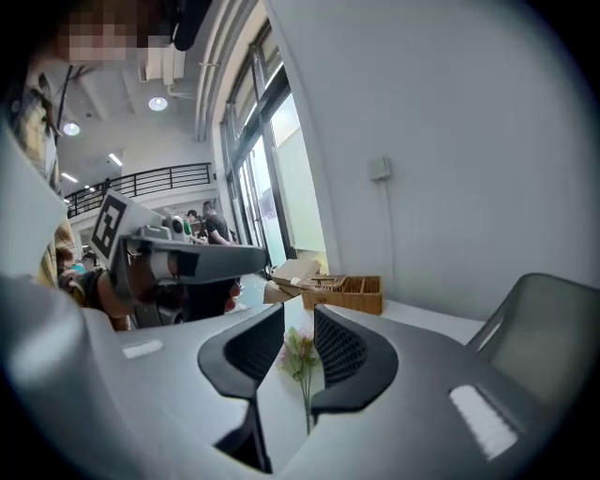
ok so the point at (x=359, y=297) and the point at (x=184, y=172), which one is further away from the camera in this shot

point at (x=184, y=172)

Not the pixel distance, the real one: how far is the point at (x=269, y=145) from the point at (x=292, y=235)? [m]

1.19

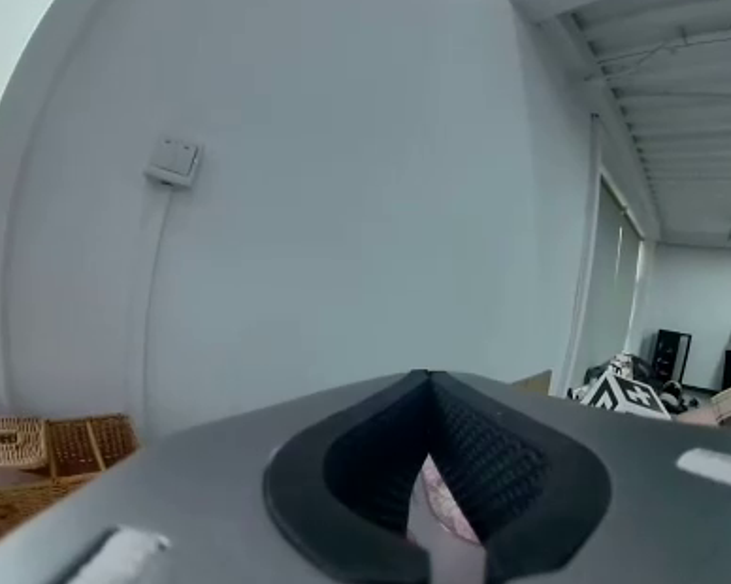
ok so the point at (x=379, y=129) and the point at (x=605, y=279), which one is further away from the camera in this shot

point at (x=605, y=279)

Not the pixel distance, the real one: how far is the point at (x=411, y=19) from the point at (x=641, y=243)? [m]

4.93

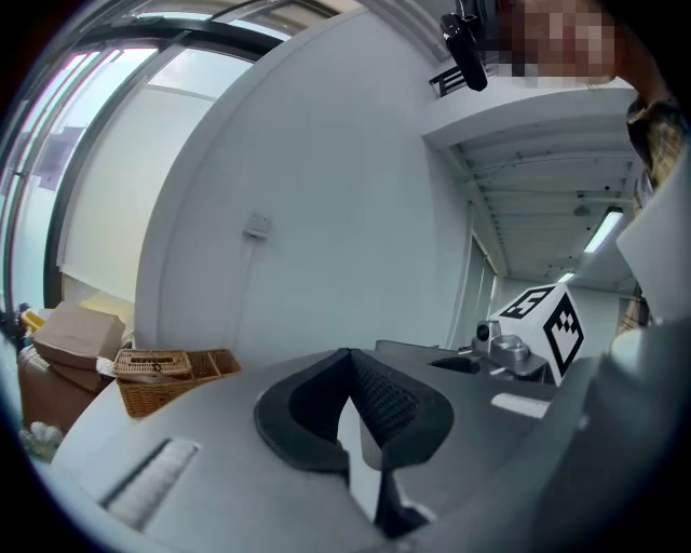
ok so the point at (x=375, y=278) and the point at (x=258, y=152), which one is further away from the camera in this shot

point at (x=375, y=278)

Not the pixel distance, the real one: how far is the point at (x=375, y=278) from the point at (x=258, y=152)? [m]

0.77

